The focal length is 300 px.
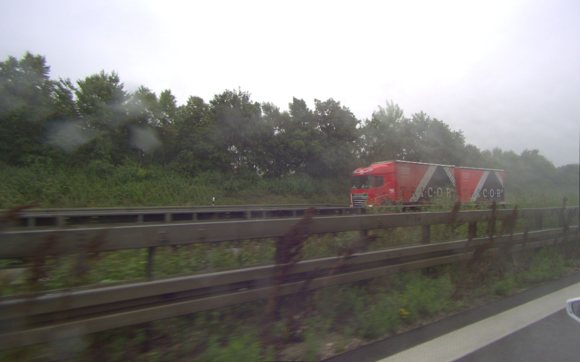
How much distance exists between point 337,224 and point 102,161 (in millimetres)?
25791

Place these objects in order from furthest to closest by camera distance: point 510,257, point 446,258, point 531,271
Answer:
point 510,257, point 531,271, point 446,258

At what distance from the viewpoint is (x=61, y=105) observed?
25.8 meters

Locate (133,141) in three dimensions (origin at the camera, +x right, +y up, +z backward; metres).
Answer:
(-14.69, 3.73, -27.57)

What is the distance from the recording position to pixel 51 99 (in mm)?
24947

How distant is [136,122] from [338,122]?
75.5 ft

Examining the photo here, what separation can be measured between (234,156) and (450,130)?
126 ft

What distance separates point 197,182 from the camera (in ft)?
87.2

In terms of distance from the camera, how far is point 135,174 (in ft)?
81.2

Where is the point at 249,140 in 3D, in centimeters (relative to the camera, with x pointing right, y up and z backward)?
(-445, 428, -3059)

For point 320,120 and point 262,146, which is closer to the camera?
point 262,146

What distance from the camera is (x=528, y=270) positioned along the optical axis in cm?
496

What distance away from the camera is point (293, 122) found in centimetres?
3633

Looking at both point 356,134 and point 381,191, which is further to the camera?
point 356,134

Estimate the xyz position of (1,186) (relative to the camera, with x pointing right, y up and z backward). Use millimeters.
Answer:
(-18782, -187, -19251)

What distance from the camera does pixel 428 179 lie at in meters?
24.8

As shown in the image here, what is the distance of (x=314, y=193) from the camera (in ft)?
101

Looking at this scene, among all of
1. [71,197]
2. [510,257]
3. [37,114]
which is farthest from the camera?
[37,114]

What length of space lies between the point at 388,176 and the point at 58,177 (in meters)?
24.2

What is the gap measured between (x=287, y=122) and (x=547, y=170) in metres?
70.9

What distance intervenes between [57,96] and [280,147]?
803 inches

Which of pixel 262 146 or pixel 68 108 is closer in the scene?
pixel 68 108

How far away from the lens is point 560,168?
75.1m
